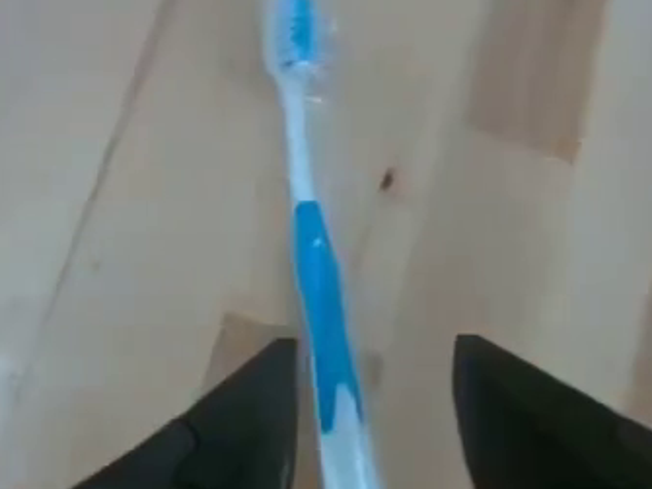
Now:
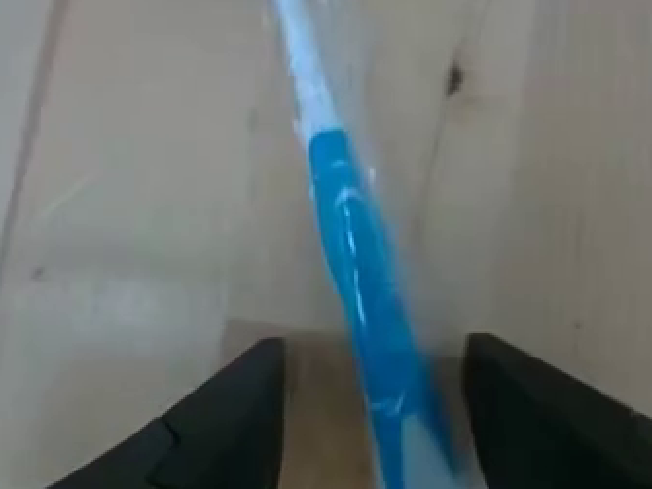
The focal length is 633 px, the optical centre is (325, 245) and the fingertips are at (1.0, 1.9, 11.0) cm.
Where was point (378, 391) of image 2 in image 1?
[318, 366]
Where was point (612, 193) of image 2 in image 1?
[472, 267]
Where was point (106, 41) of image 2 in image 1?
[167, 118]
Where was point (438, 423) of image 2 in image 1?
[356, 390]
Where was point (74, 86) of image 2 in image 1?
[141, 143]
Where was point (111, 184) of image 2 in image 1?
[157, 212]
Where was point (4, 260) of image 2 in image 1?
[75, 250]
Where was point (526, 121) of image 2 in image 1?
[427, 214]
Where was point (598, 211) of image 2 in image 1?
[463, 276]
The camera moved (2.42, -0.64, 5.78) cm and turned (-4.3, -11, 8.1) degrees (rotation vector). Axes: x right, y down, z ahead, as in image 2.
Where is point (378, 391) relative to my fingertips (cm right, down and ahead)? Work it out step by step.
Match in image 1: (318, 366)
Lens distortion: small
Without the rotation = (318, 366) rotated by (4.3, 11, -8.1) degrees = (454, 310)
Parallax in y = 310 − 391 = -81 px
Pixels from centre = 310 − 245 = 65 px
Depth = (focal length × move down − pixels from centre × move ahead) / parallax = (633 × (-0.64) − 65 × 5.78) / (-81) = (-405.12 − 375.7) / (-81) = -780.82 / (-81) = 9.6 cm
Right of the camera = (x − centre x) × depth / focal length = (378 − 325) × 9.6 / 633 = 0.8 cm
Down from the camera = (y − centre y) × depth / focal length = (391 − 245) × 9.6 / 633 = 2.2 cm
Offset = (right, down, depth) − fingertips = (0.8, 2.2, 9.6) − (1.0, 1.9, 11.0) = (-0.2, 0.3, -1.4) cm
Is that point where the fingertips would close? yes
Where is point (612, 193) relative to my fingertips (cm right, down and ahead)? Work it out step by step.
Match in image 1: (472, 267)
Lens distortion: small
Without the rotation = (472, 267) rotated by (4.3, 11, -8.1) degrees = (606, 188)
Parallax in x = 606 − 612 = -6 px, too small to triangulate
Estimated depth ≈ 10.8 cm
Right of the camera = (x − centre x) × depth / focal length = (612 − 325) × 10.8 / 633 = 4.9 cm
Down from the camera = (y − centre y) × depth / focal length = (193 − 245) × 10.8 / 633 = -0.9 cm
Offset = (right, down, depth) − fingertips = (4.9, -0.9, 10.8) − (1.0, 1.9, 11.0) = (3.9, -2.8, -0.2) cm
Is that point where the fingertips would close? no
